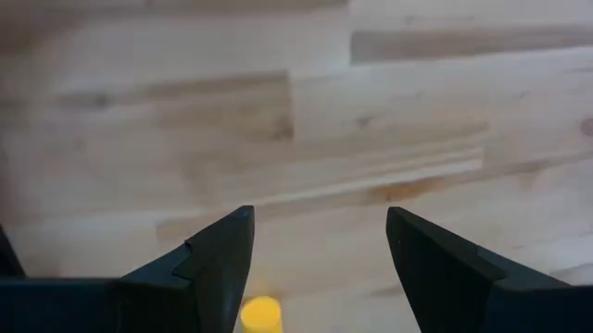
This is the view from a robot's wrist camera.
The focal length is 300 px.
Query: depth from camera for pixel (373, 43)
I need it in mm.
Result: Approx. 186 mm.
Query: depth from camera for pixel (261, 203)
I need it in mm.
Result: Approx. 207 mm.
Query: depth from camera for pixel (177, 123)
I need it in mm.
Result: Approx. 176 mm.
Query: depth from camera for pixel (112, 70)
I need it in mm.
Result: Approx. 159 mm.
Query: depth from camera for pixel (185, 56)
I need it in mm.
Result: Approx. 165 mm.
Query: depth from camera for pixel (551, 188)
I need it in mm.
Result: Approx. 268 mm.
